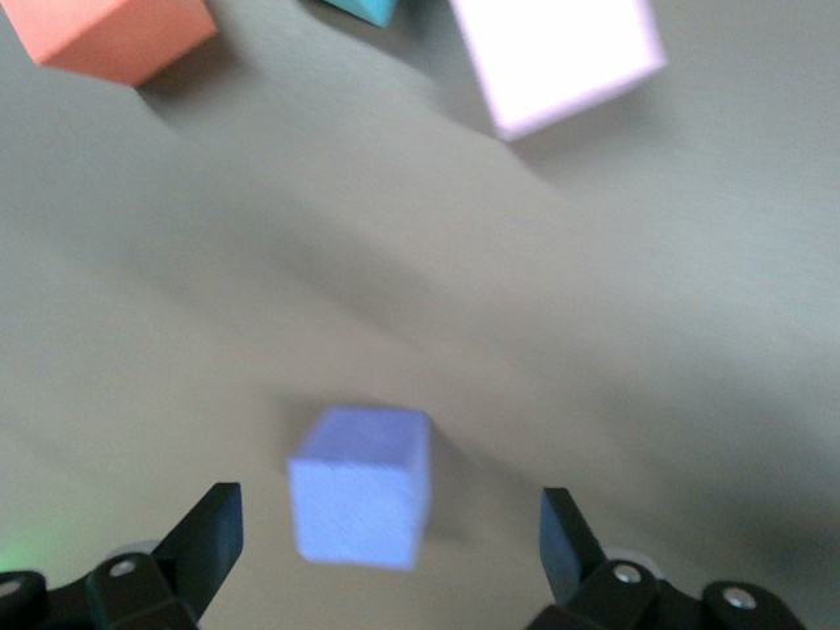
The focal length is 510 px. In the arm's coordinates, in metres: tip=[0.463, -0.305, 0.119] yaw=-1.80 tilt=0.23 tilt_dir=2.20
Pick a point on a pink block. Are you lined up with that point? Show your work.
Pink block: pixel (559, 53)
Where the gripper would land: (439, 372)
Error right in the picture ≈ 0.054 m
Error up in the picture ≈ 0.147 m
Picture right, in the arm's axes = (cos(yaw), sin(yaw)) = (cos(-1.80), sin(-1.80)) = (-0.227, -0.974)
Picture up, in the arm's axes = (-sin(yaw), cos(yaw)) = (0.974, -0.227)
Move = error right · picture right + error up · picture up = 0.054 · (-0.227, -0.974) + 0.147 · (0.974, -0.227) = (0.131, -0.086) m
Goal = tip + move = (0.463, -0.305) + (0.131, -0.086) = (0.594, -0.391) m
Length of the move = √(0.131² + (-0.086)²) = 0.157 m
Lined up (within 0.02 m)? 0.157 ≥ 0.02, so no
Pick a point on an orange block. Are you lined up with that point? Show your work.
Orange block: pixel (113, 34)
Where the gripper would land: (439, 372)
Error right in the picture ≈ -0.136 m
Error up in the picture ≈ 0.170 m
Picture right, in the arm's axes = (cos(yaw), sin(yaw)) = (cos(-1.80), sin(-1.80)) = (-0.227, -0.974)
Picture up, in the arm's axes = (-sin(yaw), cos(yaw)) = (0.974, -0.227)
Move = error right · picture right + error up · picture up = -0.136 · (-0.227, -0.974) + 0.170 · (0.974, -0.227) = (0.196, 0.094) m
Goal = tip + move = (0.463, -0.305) + (0.196, 0.094) = (0.659, -0.211) m
Length of the move = √(0.196² + 0.094²) = 0.217 m
Lined up (within 0.02 m)? 0.217 ≥ 0.02, so no
